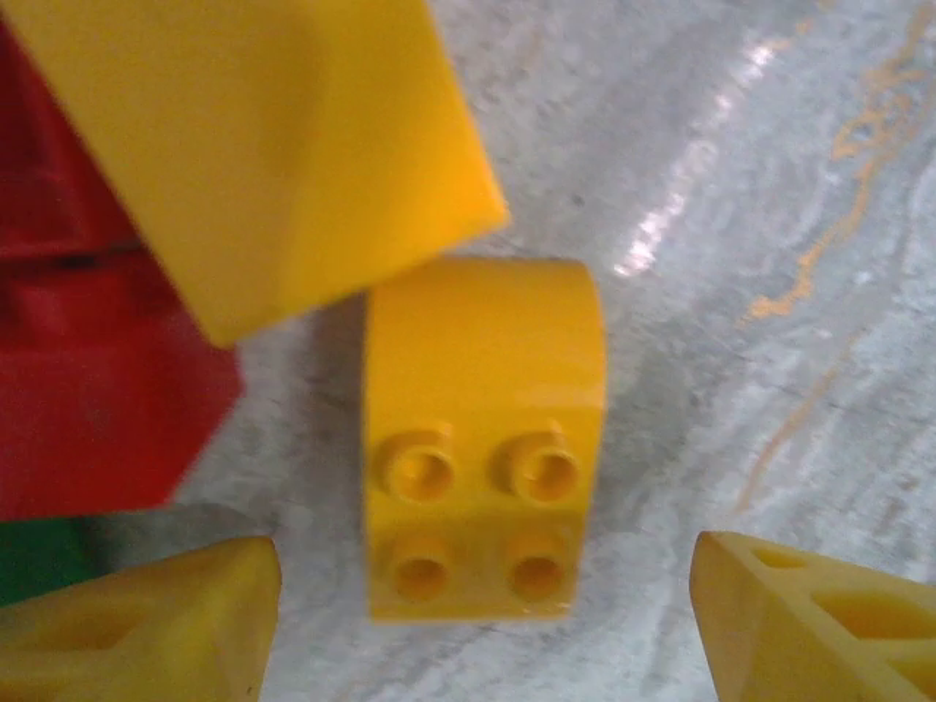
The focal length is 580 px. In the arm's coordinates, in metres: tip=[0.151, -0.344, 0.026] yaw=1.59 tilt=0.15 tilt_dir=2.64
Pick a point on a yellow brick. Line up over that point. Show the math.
Yellow brick: pixel (483, 454)
Going straight down, the gripper lands at: (483, 567)
Error right in the image ~ -0.001 m
Error up in the image ~ 0.026 m
Image right, in the arm's axes = (cos(yaw), sin(yaw)) = (cos(1.59), sin(1.59)) = (-0.019, 1.000)
Image up, in the arm's axes = (-sin(yaw), cos(yaw)) = (-1.000, -0.019)
Move = error right * image right + error up * image up = -0.001 * (-0.019, 1.000) + 0.026 * (-1.000, -0.019) = (-0.026, -0.001) m
Target = tip + move = (0.151, -0.344) + (-0.026, -0.001) = (0.125, -0.345) m
Length of the move = sqrt((-0.026)**2 + (-0.001)**2) = 0.026 m
Lined up to begin with (within 0.02 m)? 0.026 >= 0.02, so no
